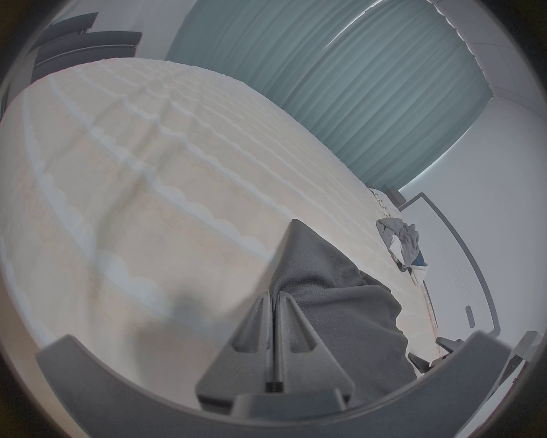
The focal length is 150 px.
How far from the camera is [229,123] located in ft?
0.873

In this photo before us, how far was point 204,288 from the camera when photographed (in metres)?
0.092

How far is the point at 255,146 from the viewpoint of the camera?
0.272 m

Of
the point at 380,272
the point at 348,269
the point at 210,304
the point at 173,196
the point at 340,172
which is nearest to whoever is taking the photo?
the point at 210,304

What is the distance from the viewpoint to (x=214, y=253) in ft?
0.367

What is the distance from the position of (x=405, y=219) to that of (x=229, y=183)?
1.735 m

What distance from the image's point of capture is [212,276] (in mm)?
101

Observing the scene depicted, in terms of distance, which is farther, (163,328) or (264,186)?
(264,186)

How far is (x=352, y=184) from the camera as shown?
0.743 meters

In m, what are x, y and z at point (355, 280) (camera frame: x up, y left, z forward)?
(-0.089, -0.121, 0.188)

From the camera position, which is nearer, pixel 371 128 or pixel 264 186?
pixel 264 186

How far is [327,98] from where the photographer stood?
1.122 meters

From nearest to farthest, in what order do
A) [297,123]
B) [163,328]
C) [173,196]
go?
[163,328], [173,196], [297,123]

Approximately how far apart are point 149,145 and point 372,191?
163.9cm

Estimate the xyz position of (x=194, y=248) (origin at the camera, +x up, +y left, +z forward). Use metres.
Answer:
(-0.023, 0.059, 0.104)

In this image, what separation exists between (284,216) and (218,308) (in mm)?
136

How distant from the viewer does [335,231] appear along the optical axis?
0.267 m

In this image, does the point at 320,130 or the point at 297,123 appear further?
the point at 320,130

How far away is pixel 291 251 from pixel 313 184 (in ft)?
0.763

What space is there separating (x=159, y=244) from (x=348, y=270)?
8.57 inches

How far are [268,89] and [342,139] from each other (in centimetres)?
90.6

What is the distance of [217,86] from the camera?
1.352 ft

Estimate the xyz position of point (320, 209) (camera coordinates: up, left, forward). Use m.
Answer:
(0.019, -0.094, 0.280)
